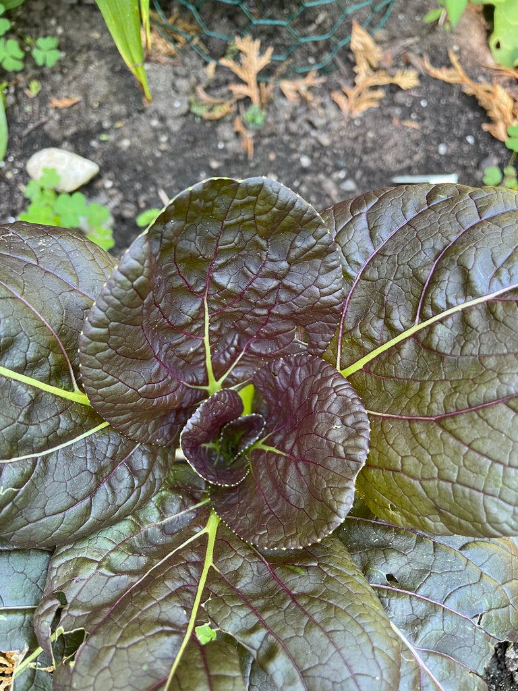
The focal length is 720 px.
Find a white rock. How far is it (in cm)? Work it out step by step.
Position in the image: (63, 167)
Edge pixels: (28, 160), (95, 175)
Span in pixels = √((95 − 28)² + (175 − 160)²) = 69 px
Actual span ≈ 5.0 cm
Depth = focal length × actual span ÷ span in pixels = 720 × 5.0 ÷ 69 = 52.2 cm
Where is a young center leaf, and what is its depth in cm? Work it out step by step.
Position in the image: (208, 304)
Edge pixels: (94, 405), (314, 210)
Span in pixels = √((314 − 94)² + (405 − 210)²) = 294 px
Actual span ≈ 14.0 cm
Depth = focal length × actual span ÷ span in pixels = 720 × 14.0 ÷ 294 = 34.3 cm
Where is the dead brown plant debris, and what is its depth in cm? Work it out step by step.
Position in the image: (369, 76)
Edge pixels: (355, 117), (373, 39)
Span in pixels = √((373 − 355)² + (117 − 39)²) = 80 px
Actual span ≈ 6.0 cm
Depth = focal length × actual span ÷ span in pixels = 720 × 6.0 ÷ 80 = 54.0 cm
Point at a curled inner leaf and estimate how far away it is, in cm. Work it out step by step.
Position in the image: (297, 456)
Edge pixels: (268, 547), (325, 362)
Span in pixels = √((325 − 268)² + (547 − 362)²) = 194 px
Actual span ≈ 9.6 cm
Depth = focal length × actual span ÷ span in pixels = 720 × 9.6 ÷ 194 = 35.6 cm
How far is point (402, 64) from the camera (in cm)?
55.8
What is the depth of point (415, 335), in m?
0.35
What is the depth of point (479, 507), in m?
0.33
